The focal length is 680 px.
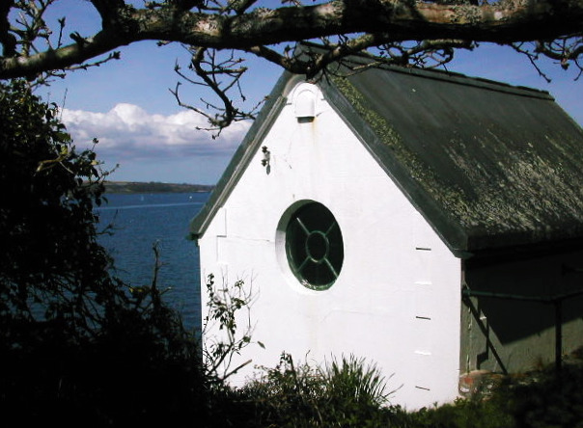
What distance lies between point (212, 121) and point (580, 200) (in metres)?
6.62

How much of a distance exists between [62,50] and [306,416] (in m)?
4.78

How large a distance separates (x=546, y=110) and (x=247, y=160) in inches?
317

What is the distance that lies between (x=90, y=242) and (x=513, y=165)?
7403mm

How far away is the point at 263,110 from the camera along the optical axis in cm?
1064

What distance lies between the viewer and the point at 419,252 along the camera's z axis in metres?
8.96

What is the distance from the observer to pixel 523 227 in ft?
30.8

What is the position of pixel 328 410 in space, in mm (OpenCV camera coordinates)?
(420, 2219, 7680)

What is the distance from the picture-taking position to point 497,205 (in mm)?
9570

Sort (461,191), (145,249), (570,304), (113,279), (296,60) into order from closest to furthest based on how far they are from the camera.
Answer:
(296,60), (113,279), (461,191), (570,304), (145,249)

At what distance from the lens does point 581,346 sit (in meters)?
11.4

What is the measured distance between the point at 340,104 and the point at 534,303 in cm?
416

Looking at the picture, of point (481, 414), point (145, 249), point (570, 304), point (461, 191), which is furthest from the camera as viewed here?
point (145, 249)

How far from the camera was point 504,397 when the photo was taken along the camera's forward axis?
8148 mm

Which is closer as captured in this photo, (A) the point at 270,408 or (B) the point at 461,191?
(A) the point at 270,408

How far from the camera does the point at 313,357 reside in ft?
33.6

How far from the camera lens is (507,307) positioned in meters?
9.58

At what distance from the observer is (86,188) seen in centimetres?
628

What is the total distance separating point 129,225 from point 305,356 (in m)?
62.5

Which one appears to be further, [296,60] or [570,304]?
[570,304]

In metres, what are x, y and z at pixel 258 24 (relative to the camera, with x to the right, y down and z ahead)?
(-0.19, -1.10, 3.94)

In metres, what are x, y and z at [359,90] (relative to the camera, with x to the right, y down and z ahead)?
(1.01, -1.84, 10.08)

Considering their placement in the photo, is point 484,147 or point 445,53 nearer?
point 445,53
